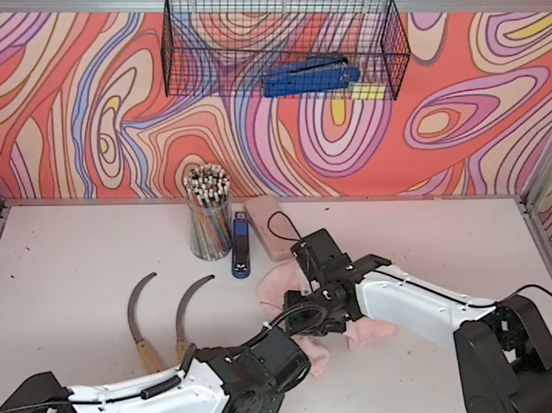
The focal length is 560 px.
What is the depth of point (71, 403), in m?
0.49
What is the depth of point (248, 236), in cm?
116.9
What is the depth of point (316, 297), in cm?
84.2
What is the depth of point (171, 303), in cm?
106.4
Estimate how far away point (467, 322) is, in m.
0.57
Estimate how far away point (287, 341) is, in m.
0.69
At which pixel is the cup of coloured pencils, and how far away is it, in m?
(211, 235), 1.076 m
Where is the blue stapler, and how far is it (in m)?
(241, 223), 1.152 m
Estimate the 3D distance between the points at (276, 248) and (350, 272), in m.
0.39
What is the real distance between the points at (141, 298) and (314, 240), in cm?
40.6
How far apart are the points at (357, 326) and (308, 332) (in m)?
0.13
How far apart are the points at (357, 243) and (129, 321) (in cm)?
48.3
